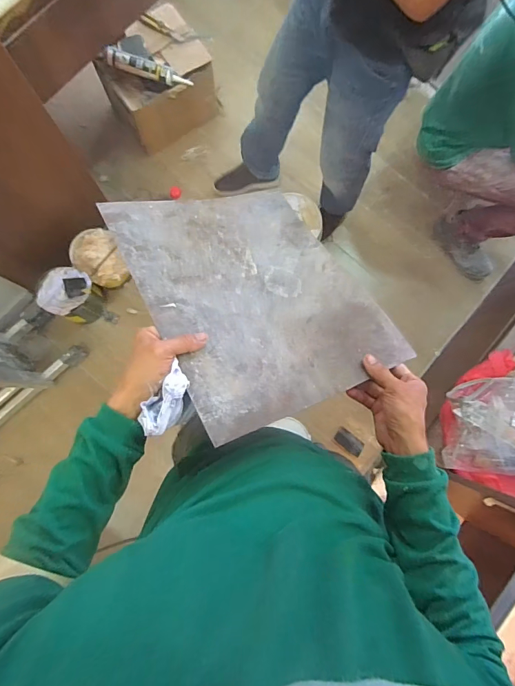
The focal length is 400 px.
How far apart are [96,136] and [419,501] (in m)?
1.838

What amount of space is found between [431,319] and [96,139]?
1.589 metres

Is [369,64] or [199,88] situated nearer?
[369,64]

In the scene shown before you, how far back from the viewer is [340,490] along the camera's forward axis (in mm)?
474

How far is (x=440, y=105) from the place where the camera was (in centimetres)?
117.7

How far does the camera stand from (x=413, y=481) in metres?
0.470

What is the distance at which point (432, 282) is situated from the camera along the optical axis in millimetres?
1599

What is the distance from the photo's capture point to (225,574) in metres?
0.275

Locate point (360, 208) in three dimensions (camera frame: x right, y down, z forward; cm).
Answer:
(40.8, -53.1, 157.4)

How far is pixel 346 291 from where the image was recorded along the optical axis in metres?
0.612

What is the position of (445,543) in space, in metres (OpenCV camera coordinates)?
(0.211, 0.225, 0.443)

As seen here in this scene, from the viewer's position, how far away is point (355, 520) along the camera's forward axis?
41.9cm

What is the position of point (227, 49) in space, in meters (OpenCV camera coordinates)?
(-0.122, -1.172, 1.602)

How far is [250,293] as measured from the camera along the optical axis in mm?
568

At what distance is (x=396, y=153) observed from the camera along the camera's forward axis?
1704mm

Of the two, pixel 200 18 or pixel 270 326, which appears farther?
pixel 200 18

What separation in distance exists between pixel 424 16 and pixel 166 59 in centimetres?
112.1

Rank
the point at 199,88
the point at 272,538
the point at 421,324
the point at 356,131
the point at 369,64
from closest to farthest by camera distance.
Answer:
the point at 272,538, the point at 369,64, the point at 356,131, the point at 199,88, the point at 421,324

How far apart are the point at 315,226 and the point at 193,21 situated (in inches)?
47.61

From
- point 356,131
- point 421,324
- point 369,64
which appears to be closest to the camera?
point 369,64

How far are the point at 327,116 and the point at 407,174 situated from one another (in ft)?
2.901

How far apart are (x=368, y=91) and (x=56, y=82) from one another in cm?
77.1

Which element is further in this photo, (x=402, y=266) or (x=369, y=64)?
(x=402, y=266)
